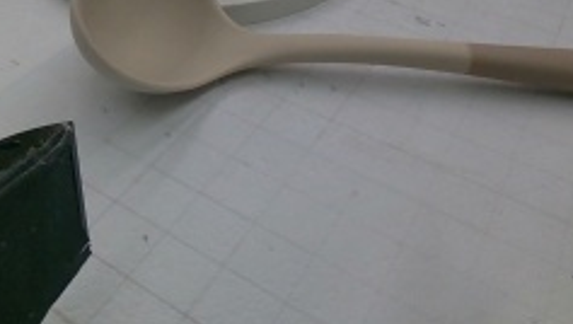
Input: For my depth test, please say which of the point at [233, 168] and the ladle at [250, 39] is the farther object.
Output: the ladle at [250, 39]
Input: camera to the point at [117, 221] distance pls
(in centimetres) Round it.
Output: approximately 18 centimetres
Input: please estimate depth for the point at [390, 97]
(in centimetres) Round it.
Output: approximately 23 centimetres
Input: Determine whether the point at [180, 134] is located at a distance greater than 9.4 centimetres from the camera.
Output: yes
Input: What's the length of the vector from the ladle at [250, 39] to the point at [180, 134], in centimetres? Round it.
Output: approximately 6 centimetres
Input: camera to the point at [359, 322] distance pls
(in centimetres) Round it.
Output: approximately 16 centimetres
